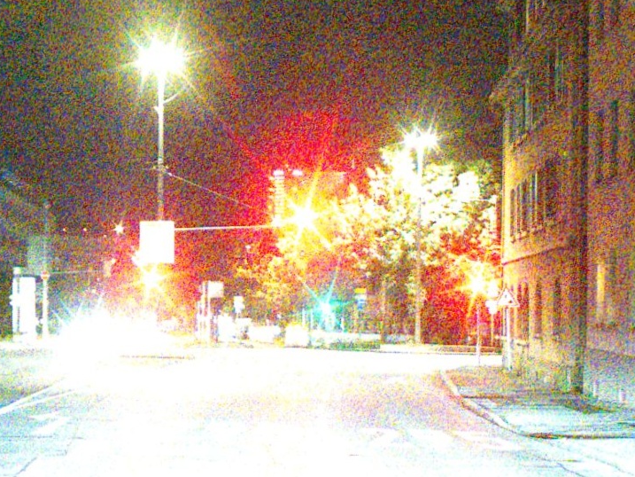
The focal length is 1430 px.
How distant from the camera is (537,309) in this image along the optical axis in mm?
46133

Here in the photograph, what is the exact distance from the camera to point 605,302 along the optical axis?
3447cm

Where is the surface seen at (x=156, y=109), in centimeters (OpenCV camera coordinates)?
(-720, -548, 6375)

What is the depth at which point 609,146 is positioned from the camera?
3336 centimetres

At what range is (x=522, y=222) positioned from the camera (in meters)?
49.4

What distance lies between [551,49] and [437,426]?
2067cm

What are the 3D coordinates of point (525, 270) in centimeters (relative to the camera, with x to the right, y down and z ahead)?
(691, 108, 4919)

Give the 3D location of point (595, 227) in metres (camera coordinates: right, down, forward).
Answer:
(6.51, -0.21, 34.93)

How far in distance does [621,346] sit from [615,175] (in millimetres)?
3529

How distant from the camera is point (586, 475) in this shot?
16.4 metres

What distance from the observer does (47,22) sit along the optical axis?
21235mm

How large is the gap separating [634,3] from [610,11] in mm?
2538

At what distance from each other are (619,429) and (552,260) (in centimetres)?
1947

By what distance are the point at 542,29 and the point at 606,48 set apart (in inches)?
335

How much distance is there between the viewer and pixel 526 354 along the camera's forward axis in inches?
1894

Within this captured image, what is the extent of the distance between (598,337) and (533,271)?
39.9ft

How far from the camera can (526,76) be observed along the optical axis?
49.2 meters

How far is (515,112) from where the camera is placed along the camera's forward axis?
171 ft
